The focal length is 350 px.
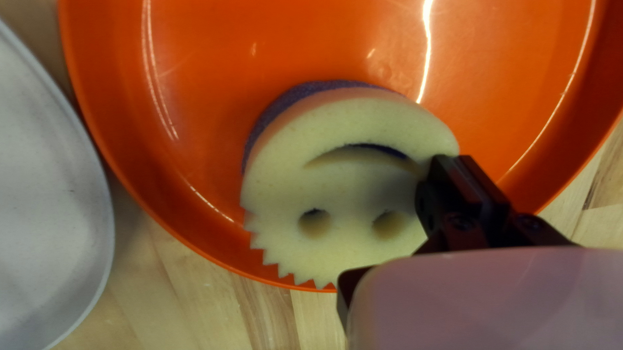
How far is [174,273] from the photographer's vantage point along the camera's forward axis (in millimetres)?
212

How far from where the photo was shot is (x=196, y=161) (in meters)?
0.173

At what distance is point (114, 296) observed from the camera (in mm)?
213

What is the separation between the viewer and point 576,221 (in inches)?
9.69

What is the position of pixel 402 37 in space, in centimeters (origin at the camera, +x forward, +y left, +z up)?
(16.1, -4.3, 6.8)

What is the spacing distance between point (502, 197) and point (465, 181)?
0.014 meters

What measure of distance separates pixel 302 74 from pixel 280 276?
0.099 m

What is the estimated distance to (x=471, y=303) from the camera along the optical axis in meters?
0.068

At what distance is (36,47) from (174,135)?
0.202 ft

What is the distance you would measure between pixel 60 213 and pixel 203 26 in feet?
0.390

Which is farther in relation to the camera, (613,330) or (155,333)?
(155,333)

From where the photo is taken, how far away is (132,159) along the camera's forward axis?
15.3 centimetres

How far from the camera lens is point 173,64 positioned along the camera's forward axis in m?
0.150

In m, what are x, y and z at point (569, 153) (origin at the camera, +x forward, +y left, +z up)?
(0.190, -0.142, 0.017)

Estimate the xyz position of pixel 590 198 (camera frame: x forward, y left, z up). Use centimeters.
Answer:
(23.7, -19.1, -1.0)

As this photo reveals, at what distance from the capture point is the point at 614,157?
8.74 inches

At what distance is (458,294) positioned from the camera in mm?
70

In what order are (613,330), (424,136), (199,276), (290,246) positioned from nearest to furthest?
1. (613,330)
2. (424,136)
3. (290,246)
4. (199,276)

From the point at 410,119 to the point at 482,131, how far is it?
0.252 feet

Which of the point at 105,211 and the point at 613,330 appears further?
the point at 105,211

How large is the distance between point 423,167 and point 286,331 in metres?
0.170

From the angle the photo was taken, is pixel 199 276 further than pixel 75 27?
Yes

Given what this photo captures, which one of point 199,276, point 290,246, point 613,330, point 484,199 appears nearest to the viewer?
point 613,330
